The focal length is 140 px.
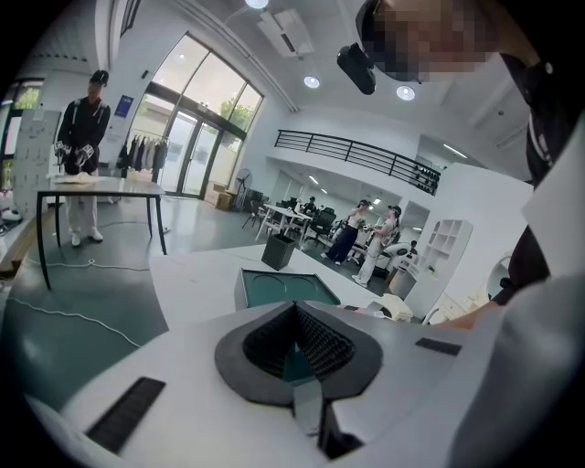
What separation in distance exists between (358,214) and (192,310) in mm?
3038

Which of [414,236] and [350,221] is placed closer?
[350,221]

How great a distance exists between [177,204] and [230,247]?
2170mm

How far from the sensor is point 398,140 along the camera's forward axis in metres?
3.257

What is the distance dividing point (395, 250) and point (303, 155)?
13.269ft

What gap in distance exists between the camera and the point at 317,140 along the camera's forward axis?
4313 millimetres

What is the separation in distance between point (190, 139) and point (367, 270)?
526.7cm

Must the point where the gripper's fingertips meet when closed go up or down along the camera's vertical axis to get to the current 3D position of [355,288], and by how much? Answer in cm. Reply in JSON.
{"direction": "down", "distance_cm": 22.3}

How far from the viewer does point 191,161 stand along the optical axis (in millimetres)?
3135

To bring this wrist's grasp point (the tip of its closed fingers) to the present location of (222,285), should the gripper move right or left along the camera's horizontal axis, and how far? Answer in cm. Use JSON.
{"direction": "left", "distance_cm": 20.2}

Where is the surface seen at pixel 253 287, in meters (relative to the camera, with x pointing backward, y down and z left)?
(-0.301, 0.127, 0.090)

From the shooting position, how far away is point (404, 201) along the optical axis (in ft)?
10.849

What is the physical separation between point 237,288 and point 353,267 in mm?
3362

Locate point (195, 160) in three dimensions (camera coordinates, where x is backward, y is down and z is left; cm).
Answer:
(-321.5, -208.9, 280.3)

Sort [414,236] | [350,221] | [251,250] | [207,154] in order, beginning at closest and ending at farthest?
[251,250] → [350,221] → [207,154] → [414,236]

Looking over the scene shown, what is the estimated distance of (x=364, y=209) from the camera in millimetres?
2723

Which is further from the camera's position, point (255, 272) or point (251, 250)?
point (251, 250)

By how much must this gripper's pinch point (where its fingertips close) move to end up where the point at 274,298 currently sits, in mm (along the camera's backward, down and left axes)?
(-190, 99, 50)

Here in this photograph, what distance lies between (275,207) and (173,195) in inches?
122.78

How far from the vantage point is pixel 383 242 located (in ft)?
6.799

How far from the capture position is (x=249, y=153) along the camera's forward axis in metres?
4.270

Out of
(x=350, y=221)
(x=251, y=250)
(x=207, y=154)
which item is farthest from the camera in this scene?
(x=207, y=154)

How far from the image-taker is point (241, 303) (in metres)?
0.262

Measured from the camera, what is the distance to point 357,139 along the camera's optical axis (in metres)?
3.765

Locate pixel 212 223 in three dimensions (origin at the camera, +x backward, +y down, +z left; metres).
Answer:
(-2.662, -0.198, 1.685)

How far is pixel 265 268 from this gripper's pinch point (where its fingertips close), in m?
0.423

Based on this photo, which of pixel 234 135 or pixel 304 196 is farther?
pixel 304 196
